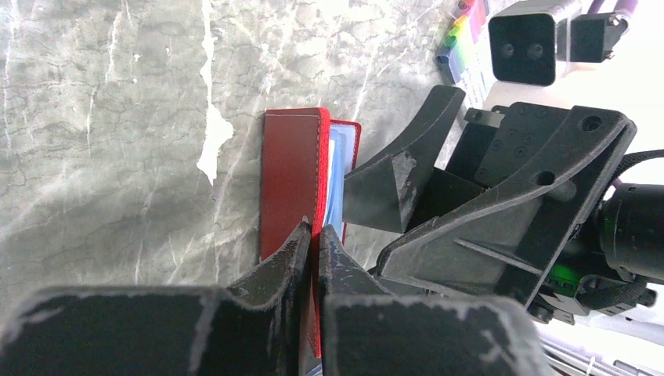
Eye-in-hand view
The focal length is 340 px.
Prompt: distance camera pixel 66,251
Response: Looks like 135 mm.

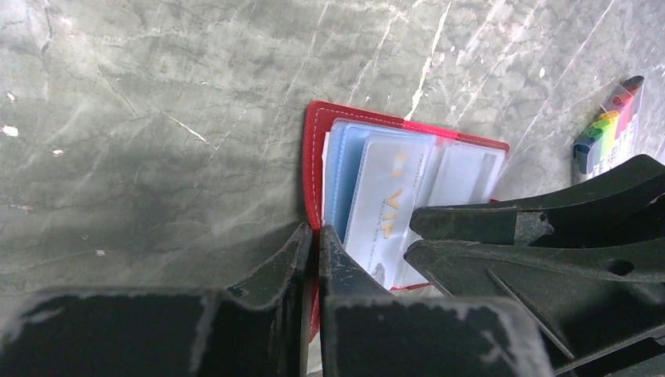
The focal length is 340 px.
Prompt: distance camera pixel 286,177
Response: Looks like 146 mm.

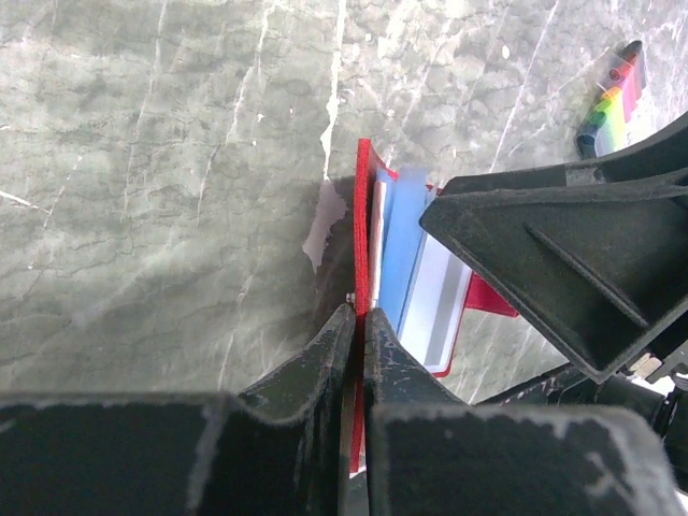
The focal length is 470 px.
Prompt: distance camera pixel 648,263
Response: Looks like 138 mm.

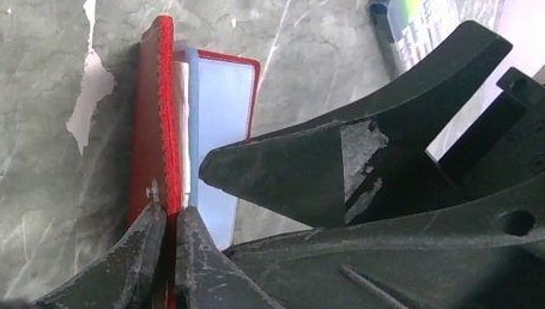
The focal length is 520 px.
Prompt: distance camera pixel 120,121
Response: Looks like 206 mm.

